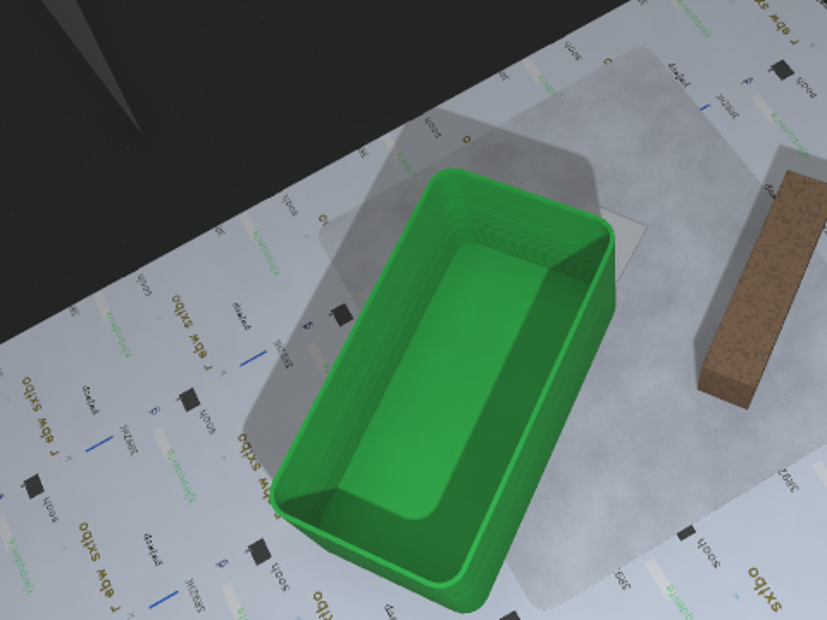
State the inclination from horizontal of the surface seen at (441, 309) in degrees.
0 degrees.

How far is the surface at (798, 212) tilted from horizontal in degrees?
0 degrees.

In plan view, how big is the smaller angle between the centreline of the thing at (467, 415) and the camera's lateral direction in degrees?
64 degrees.

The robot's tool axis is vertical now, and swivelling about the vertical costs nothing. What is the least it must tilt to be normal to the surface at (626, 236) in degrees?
0 degrees.

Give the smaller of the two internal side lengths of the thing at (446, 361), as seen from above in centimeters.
16.5 cm.

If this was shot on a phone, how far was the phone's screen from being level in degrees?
25 degrees.

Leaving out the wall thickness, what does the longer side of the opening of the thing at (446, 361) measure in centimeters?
32.9 cm.

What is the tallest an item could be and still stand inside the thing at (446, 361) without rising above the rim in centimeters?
14.4 cm.

